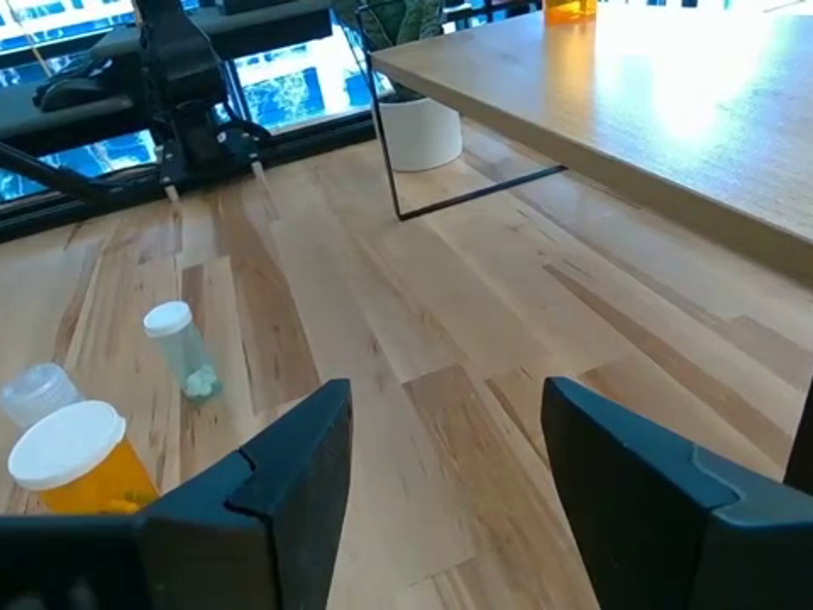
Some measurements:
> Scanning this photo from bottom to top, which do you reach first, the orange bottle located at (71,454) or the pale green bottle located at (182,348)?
the orange bottle
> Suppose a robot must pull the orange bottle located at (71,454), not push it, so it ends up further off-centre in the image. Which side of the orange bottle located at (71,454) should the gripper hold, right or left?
left
